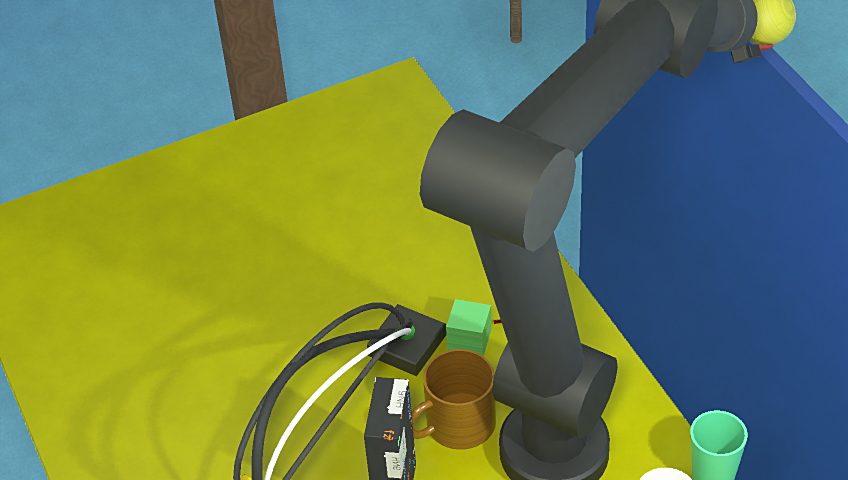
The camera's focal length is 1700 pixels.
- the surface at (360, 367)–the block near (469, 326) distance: 15 centimetres.
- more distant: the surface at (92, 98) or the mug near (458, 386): The surface at (92, 98).
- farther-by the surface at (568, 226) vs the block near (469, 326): 147 centimetres.
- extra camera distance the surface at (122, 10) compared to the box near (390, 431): 230 centimetres.
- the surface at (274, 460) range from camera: 196 centimetres.
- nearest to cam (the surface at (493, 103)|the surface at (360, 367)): The surface at (360, 367).
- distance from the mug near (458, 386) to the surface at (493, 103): 185 centimetres.
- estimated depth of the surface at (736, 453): 195 centimetres.
